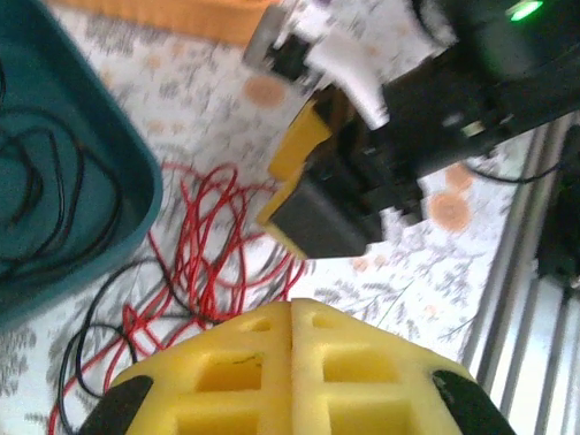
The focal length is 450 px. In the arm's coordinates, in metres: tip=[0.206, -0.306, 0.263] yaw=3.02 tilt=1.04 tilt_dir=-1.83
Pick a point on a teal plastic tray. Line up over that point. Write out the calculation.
Teal plastic tray: at (51, 77)
Going straight down, the gripper lands at: (208, 407)
Gap right in the image ~ -0.151 m
Gap up in the image ~ 0.237 m
Image right, in the arm's axes = (cos(yaw), sin(yaw)) = (cos(3.02), sin(3.02)) = (-0.993, 0.121)
Image up, in the arm's axes = (-sin(yaw), cos(yaw)) = (-0.121, -0.993)
Move = gap right * image right + gap up * image up = -0.151 * (-0.993, 0.121) + 0.237 * (-0.121, -0.993) = (0.121, -0.254) m
Goal = tip + move = (0.206, -0.306) + (0.121, -0.254) = (0.327, -0.560) m
Distance to move = sqrt(0.121**2 + (-0.254)**2) = 0.281 m
Lined up already (within 0.02 m)? 0.281 >= 0.02, so no
